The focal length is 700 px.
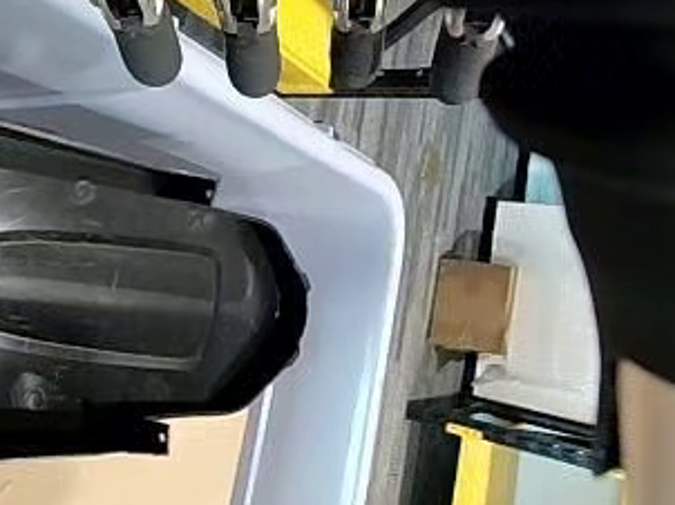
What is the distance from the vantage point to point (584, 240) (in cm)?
6.8

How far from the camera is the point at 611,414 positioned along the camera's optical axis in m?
0.077

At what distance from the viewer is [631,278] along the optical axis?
0.064 metres

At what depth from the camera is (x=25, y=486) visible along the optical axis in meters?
0.306

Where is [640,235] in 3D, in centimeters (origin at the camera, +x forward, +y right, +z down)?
(6.1, 2.5, -0.1)

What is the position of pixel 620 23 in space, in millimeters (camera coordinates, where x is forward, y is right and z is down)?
(54, 21, -17)

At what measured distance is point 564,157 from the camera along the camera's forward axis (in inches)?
2.46

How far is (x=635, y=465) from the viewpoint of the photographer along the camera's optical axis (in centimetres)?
7.4

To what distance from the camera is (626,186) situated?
0.059m

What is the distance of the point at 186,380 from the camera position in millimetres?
374

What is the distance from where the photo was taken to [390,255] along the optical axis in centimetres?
42.8
